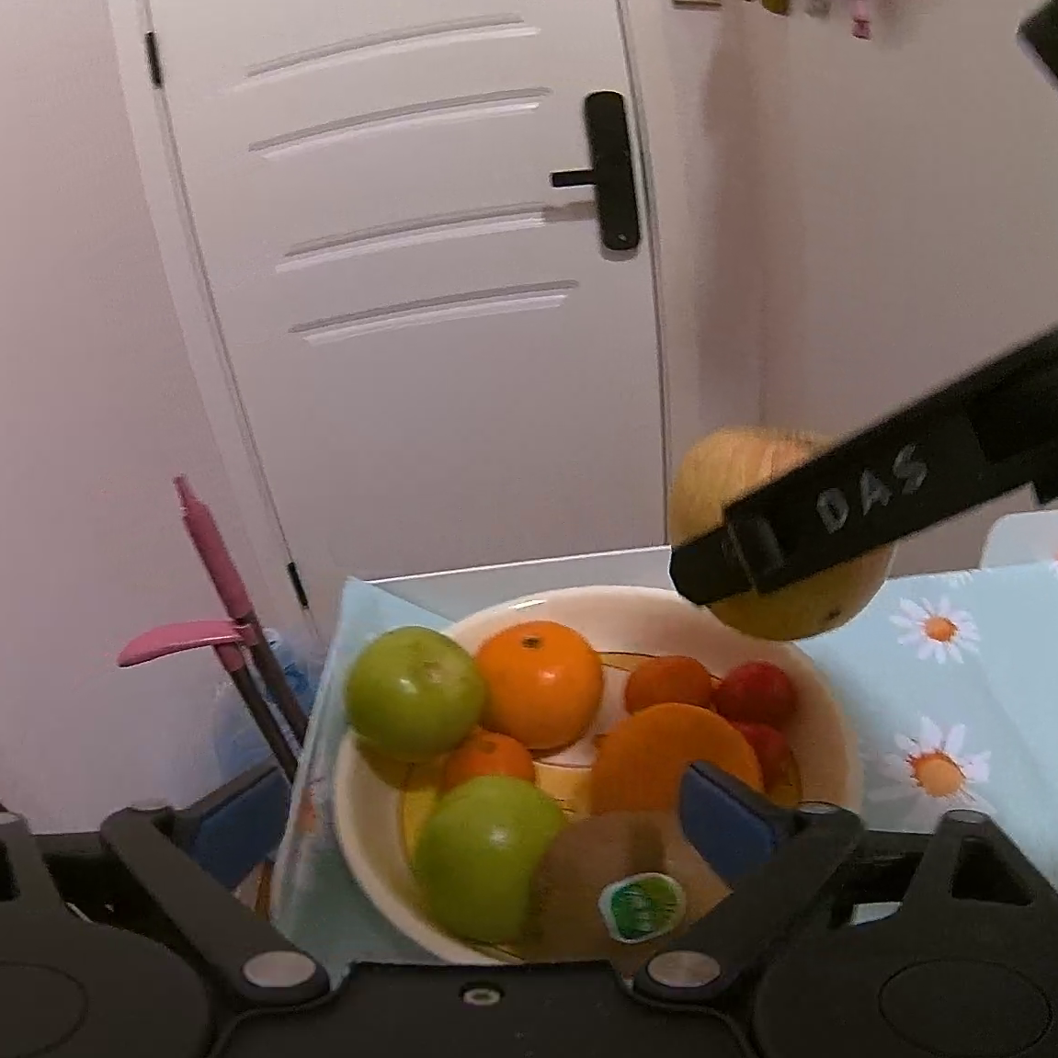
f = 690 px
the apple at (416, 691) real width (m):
0.05
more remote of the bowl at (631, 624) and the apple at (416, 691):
bowl
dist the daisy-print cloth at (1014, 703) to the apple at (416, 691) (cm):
29
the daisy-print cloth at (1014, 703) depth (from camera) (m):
0.26
